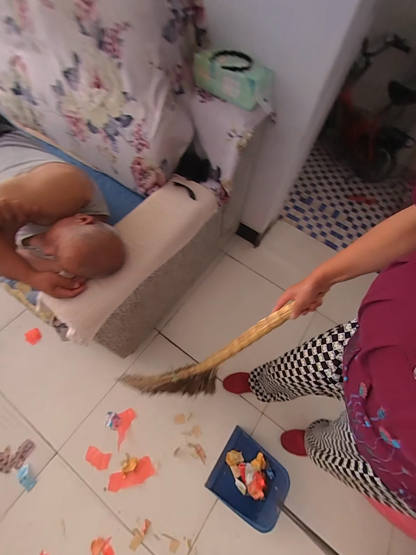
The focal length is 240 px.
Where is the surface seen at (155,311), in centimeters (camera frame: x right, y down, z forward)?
(-24.1, 15.6, 109.3)

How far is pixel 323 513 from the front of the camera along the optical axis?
1.04 meters

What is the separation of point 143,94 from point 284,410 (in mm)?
1390

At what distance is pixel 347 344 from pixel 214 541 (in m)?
0.96

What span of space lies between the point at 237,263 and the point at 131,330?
858 mm

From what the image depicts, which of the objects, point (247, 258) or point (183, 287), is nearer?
point (183, 287)

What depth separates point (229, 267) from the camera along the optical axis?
1.57 metres

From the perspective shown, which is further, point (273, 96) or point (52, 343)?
point (52, 343)

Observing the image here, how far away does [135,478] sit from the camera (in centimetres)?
93.3

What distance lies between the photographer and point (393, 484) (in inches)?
13.26

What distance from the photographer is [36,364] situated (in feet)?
3.60

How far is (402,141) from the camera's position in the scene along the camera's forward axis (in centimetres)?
169.9

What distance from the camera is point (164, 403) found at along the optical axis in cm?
105.8

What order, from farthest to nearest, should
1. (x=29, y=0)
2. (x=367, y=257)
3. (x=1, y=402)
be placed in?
1. (x=1, y=402)
2. (x=29, y=0)
3. (x=367, y=257)

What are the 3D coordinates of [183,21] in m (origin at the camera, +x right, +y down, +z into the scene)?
(-0.081, -0.847, 0.784)

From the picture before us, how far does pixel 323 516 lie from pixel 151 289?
1.23 meters

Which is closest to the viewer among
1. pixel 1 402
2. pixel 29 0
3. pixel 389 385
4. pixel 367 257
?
pixel 389 385

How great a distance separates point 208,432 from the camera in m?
1.02

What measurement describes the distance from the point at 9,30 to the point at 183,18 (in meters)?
0.69

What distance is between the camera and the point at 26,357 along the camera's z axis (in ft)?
3.63

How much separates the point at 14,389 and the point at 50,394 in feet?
0.53

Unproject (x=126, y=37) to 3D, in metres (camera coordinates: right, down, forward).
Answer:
(-0.252, -0.743, 0.736)

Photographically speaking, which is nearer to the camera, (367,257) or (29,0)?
(367,257)
